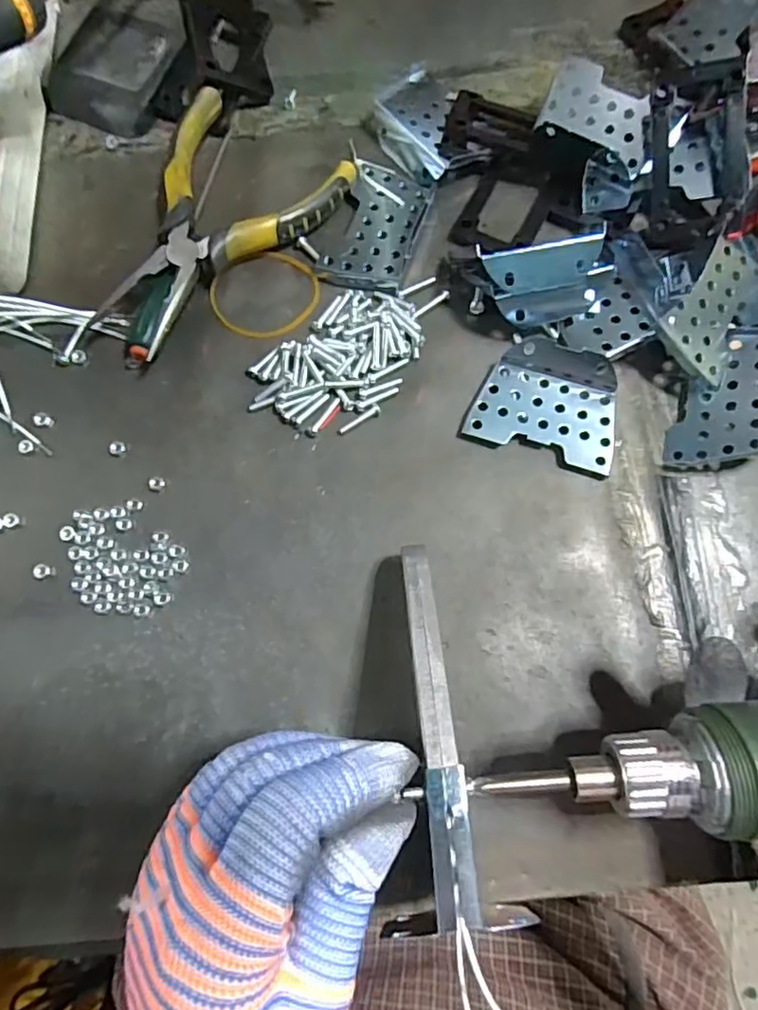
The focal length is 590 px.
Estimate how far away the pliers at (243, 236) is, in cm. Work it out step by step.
Edge pixels: (212, 86), (64, 361)
True span across the line of sight ≈ 16.2 cm
Span in the image = √((212 - 64)² + (361 - 86)²) = 312 px
Depth = focal length · true span / span in the image = 590 · 16.2 / 312 = 30.6 cm
